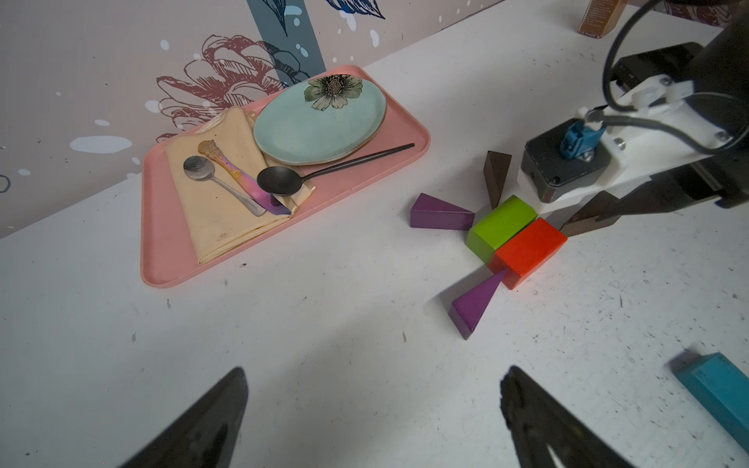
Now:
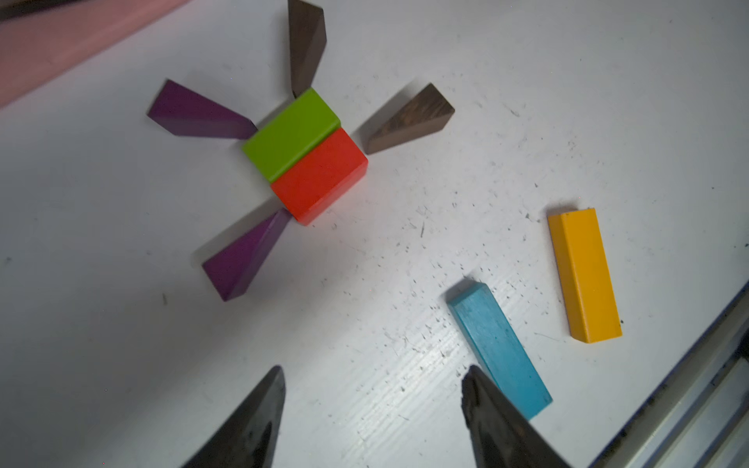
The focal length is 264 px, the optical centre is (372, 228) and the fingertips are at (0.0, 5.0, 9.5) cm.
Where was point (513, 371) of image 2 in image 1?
out of view
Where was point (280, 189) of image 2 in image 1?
[504, 254]
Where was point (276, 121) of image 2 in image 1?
[492, 214]
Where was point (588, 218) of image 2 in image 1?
out of view
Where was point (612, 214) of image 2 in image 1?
out of view
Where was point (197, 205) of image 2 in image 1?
[427, 271]
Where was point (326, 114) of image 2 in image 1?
[529, 209]
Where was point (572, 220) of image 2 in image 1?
out of view
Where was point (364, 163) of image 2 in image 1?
[564, 240]
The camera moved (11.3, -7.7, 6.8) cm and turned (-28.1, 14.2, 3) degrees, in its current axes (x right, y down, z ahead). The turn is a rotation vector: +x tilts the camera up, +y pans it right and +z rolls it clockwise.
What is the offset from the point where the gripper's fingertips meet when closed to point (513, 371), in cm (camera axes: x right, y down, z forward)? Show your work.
In image 1: out of view, so can't triangulate
Estimated depth ~ 18.4 cm
Right of the camera ~ 9.8 cm
Down from the camera ~ 9.4 cm
Offset = (right, down, depth) - fingertips = (9.8, 9.4, 18.4) - (0.0, 5.0, 9.5) = (9.8, 4.4, 8.9) cm
Is that point where the fingertips would close? no
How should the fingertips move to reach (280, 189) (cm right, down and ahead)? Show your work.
In image 1: (504, 254)
Lens distortion: small
With the camera's turn undone = (504, 254) rotated by (28.1, -14.2, -3) degrees = (433, 116)
Parallax in x = 433 - 280 = 153 px
Pixels from centre = 433 - 372 = 61 px
Depth = (focal length * move right - pixels from centre * move ahead) / parallax = (264 * 11.3 - 61 * 6.8) / 153 = (2983.2 - 414.8) / 153 = 2568.4 / 153 = 16.8 cm
Right of the camera ~ -5.8 cm
Down from the camera ~ -2.3 cm
Offset = (right, down, depth) - fingertips = (-5.8, -2.3, 16.8) - (0.0, 5.0, 9.5) = (-5.8, -7.3, 7.3) cm
Is that point where the fingertips would close? no
